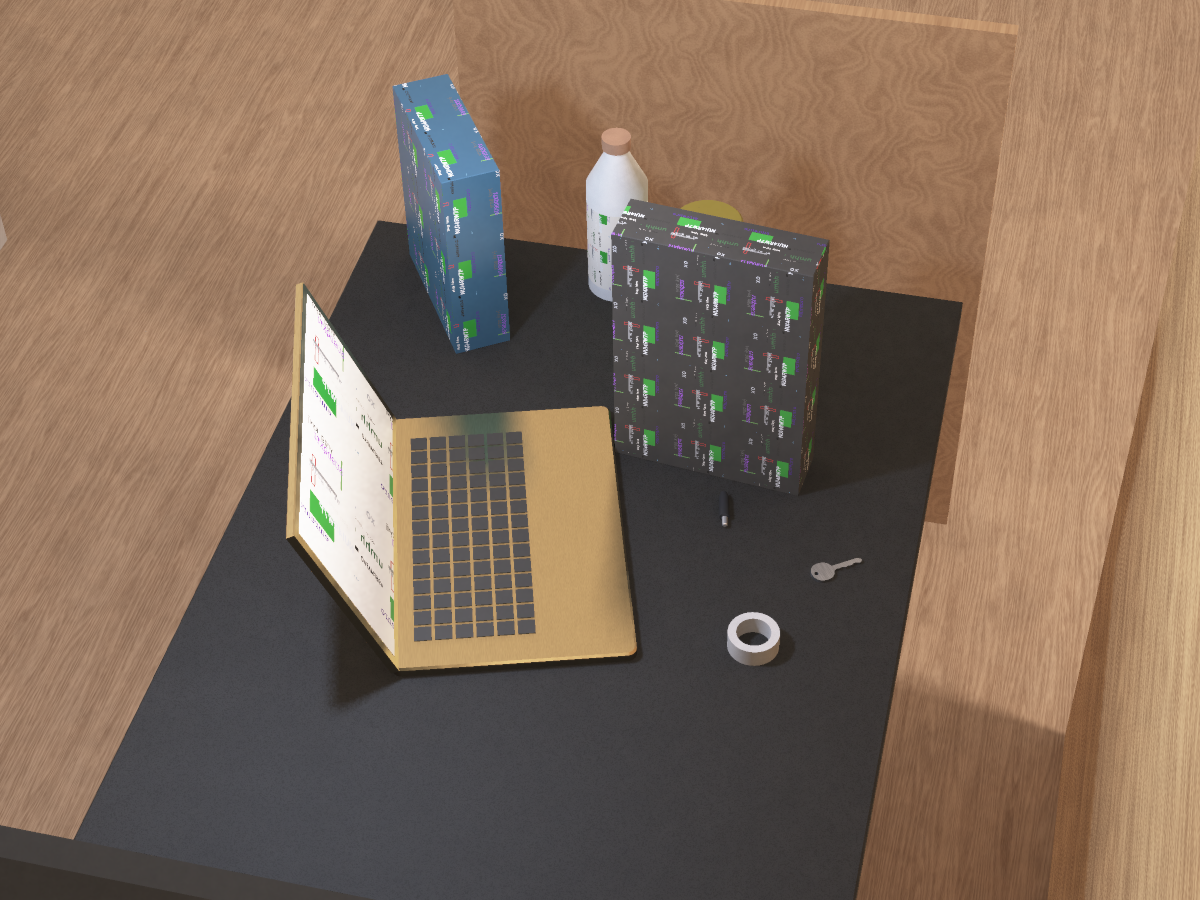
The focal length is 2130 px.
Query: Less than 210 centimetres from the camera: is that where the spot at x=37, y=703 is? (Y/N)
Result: N
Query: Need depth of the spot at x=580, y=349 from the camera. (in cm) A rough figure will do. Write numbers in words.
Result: two hundred twenty-four centimetres
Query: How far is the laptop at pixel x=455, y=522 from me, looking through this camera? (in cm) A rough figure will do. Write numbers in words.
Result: two hundred five centimetres
